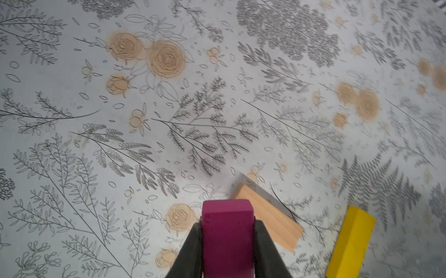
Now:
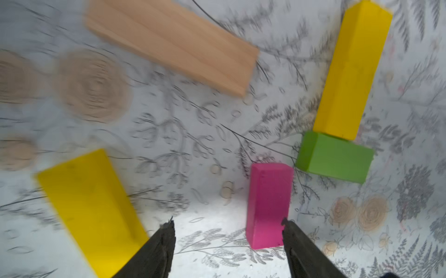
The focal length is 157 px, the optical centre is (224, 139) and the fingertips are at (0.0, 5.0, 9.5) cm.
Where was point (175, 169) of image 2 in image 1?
out of view
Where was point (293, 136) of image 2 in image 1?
[313, 275]
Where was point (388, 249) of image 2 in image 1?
out of view
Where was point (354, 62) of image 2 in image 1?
[353, 241]
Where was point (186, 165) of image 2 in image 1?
out of view
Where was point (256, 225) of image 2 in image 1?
out of view
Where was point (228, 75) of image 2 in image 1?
[286, 240]
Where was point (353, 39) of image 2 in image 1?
[353, 229]
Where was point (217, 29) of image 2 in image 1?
[285, 217]
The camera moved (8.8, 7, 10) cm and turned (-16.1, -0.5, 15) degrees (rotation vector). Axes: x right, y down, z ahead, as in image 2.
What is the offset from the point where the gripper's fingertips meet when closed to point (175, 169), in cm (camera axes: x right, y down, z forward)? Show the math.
Same point in image 1: out of view, so can't triangulate
Depth by eye ≈ 11.2 cm
Right of the camera = (x - centre x) · depth / focal length = (175 - 224) · 11.2 / 157 = -3.5 cm
Down from the camera = (y - centre y) · depth / focal length = (169 - 139) · 11.2 / 157 = 2.1 cm
From the fingertips = (right, down, depth) - fingertips = (-3.5, 2.1, 11.2) - (0.0, 5.0, 9.5) = (-3.5, -2.9, 1.7) cm
Is that point where the fingertips would close? no
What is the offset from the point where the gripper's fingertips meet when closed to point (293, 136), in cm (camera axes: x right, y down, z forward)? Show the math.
Same point in image 1: (313, 275)
Lens distortion: small, but non-square pixels can throw off triangulation
Depth by eye ≈ 12.9 cm
Right of the camera = (x - centre x) · depth / focal length = (293 - 224) · 12.9 / 157 = 5.7 cm
Down from the camera = (y - centre y) · depth / focal length = (136 - 139) · 12.9 / 157 = -0.2 cm
From the fingertips = (right, down, depth) - fingertips = (5.7, -0.2, 12.9) - (0.0, 5.0, 9.5) = (5.7, -5.2, 3.4) cm
Is that point where the fingertips would close? no
